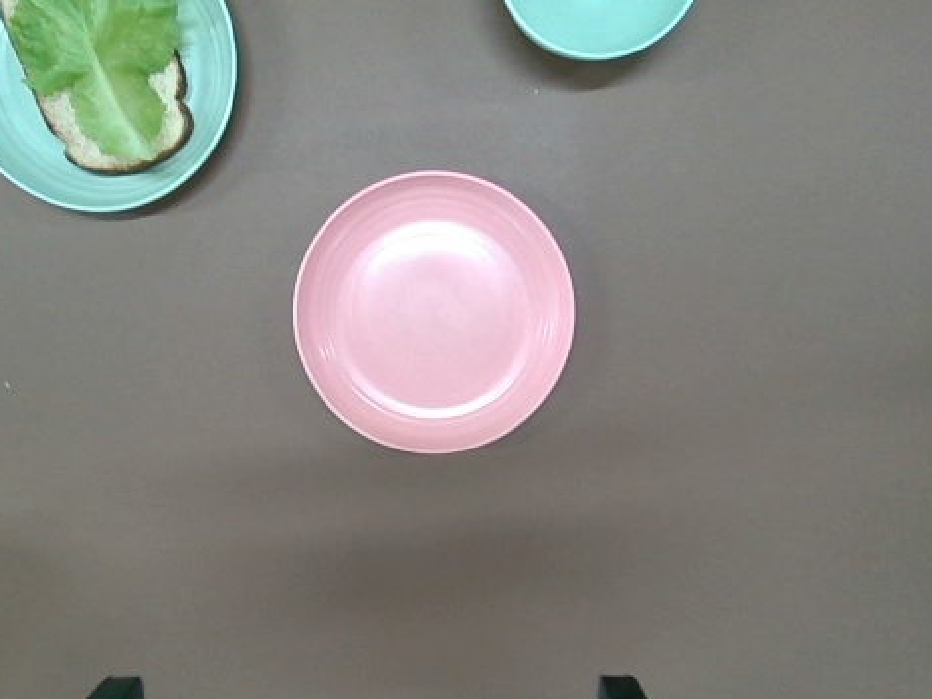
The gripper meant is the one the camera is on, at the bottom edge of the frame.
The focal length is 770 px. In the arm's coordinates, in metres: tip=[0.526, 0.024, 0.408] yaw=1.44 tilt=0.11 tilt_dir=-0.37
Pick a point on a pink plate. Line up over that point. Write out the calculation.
Pink plate: pixel (436, 292)
Where the gripper would land: (421, 381)
Error right in the image ≈ 0.013 m
Error up in the image ≈ 0.064 m
Image right, in the arm's axes = (cos(yaw), sin(yaw)) = (cos(1.44), sin(1.44)) = (0.130, 0.991)
Image up, in the arm's axes = (-sin(yaw), cos(yaw)) = (-0.991, 0.130)
Move = error right × image right + error up × image up = 0.013 × (0.130, 0.991) + 0.064 × (-0.991, 0.130) = (-0.062, 0.021) m
New position = tip + move = (0.526, 0.024) + (-0.062, 0.021) = (0.464, 0.045) m
Length of the move = √((-0.062)² + 0.021²) = 0.065 m
Lined up to begin with (within 0.02 m)? 0.065 ≥ 0.02, so no
